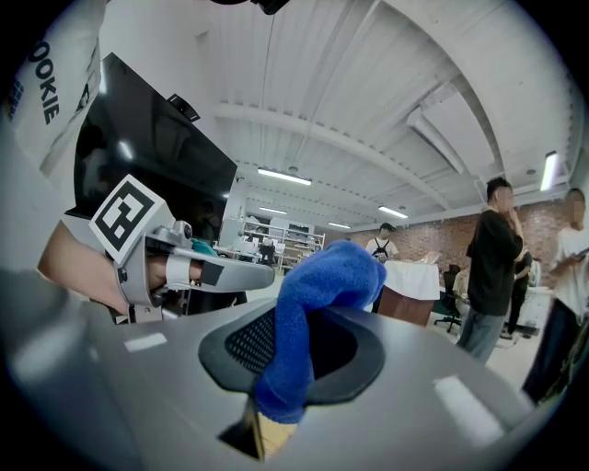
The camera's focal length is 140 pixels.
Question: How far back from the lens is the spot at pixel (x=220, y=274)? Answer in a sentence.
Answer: Looking through the camera, the spot at pixel (x=220, y=274) is about 12 cm away.

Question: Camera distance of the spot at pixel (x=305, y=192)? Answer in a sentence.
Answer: The camera's distance to the spot at pixel (x=305, y=192) comes out to 446 cm.

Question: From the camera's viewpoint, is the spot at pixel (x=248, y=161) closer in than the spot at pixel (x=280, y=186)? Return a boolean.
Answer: True

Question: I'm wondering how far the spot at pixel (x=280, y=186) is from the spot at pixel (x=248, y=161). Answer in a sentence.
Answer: Between the spot at pixel (x=248, y=161) and the spot at pixel (x=280, y=186), the distance is 135 cm.

